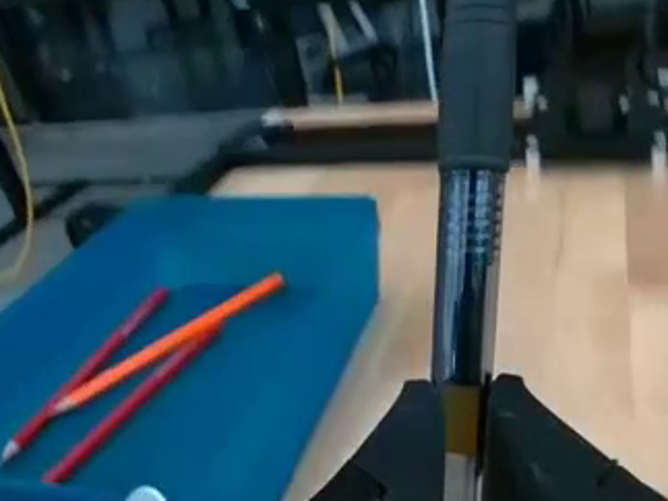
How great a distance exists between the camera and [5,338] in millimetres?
386

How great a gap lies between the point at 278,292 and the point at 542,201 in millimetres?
227

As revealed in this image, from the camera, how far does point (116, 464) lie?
356 millimetres

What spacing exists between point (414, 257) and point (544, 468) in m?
0.422

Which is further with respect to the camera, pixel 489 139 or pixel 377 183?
pixel 377 183

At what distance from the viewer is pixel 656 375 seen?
33.7 cm

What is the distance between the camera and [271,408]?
0.289 meters

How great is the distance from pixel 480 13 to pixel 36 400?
386 millimetres

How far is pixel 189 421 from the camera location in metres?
0.376

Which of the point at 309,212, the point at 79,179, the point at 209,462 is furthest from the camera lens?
the point at 79,179

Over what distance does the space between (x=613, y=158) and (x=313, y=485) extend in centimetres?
40.6

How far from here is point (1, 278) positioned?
2519 millimetres

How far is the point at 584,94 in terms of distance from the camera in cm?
57.3

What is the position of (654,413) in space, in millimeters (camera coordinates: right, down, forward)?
(160, 81, 316)

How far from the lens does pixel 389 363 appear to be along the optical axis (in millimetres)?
391

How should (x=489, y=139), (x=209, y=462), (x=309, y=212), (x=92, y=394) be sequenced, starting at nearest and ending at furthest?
(x=489, y=139), (x=209, y=462), (x=92, y=394), (x=309, y=212)

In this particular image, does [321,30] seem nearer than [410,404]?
No

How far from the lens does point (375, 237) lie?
0.425 meters

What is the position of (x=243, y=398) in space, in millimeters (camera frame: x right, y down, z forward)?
(-51, 85, 385)

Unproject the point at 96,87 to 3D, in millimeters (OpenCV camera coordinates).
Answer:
(-1297, -886, 3891)

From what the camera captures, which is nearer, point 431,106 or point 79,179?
point 431,106

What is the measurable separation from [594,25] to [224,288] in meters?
0.353

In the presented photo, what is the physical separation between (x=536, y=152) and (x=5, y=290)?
2281mm
